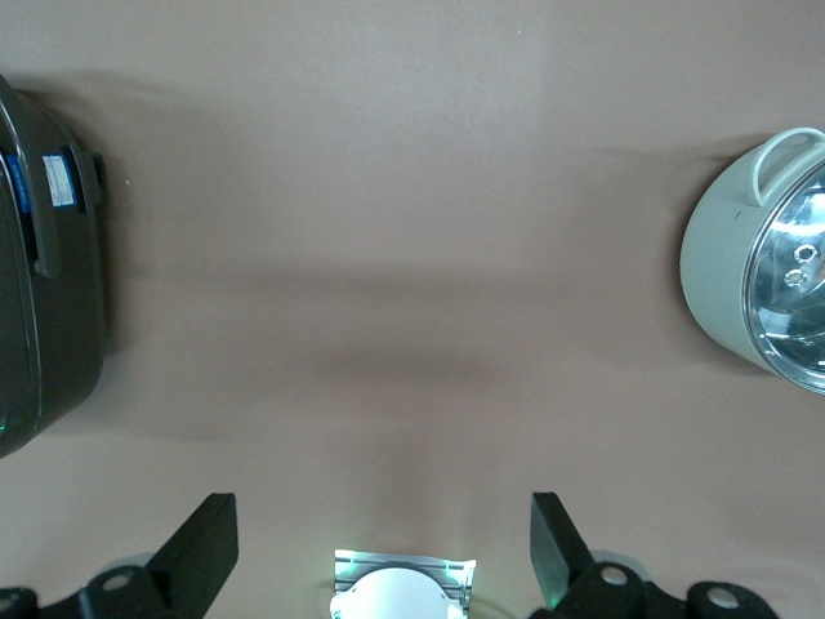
Q: Lateral offset, tool tip to the lid at column 786, row 270?
A: Right: 336 millimetres
Q: What is the forward (approach-axis) distance from the jaw tips to the lid at column 786, row 270?
A: Roughly 281 millimetres
